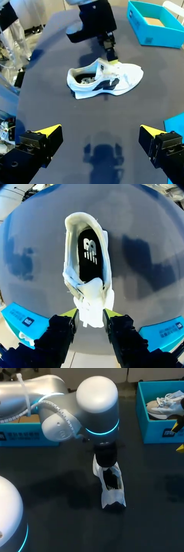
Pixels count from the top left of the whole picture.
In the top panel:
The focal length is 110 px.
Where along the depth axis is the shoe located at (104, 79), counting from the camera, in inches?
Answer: 13.6
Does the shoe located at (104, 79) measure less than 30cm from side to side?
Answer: Yes
